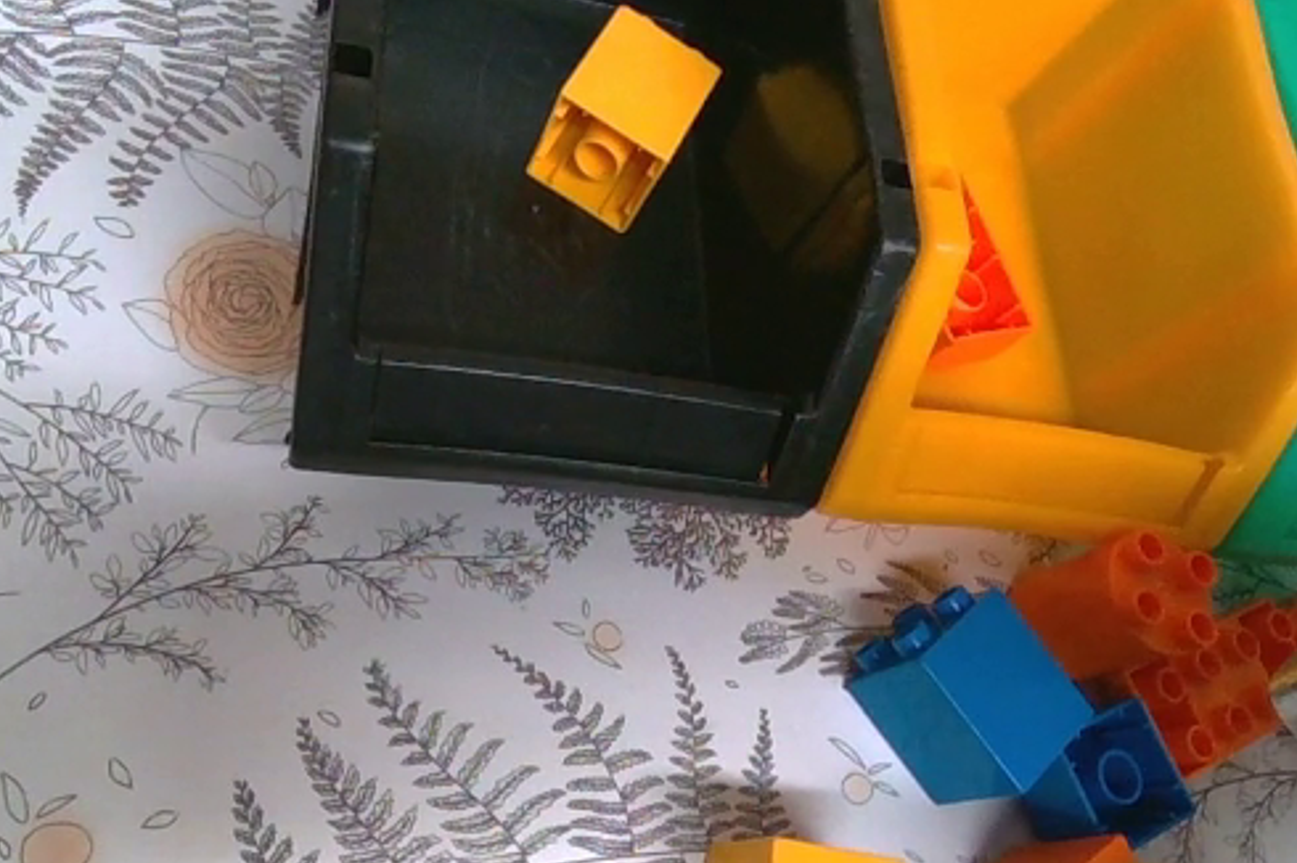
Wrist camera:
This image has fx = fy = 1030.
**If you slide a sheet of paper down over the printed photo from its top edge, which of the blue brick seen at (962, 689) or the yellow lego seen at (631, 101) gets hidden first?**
The yellow lego

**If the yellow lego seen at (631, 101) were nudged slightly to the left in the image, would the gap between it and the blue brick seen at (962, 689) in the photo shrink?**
No

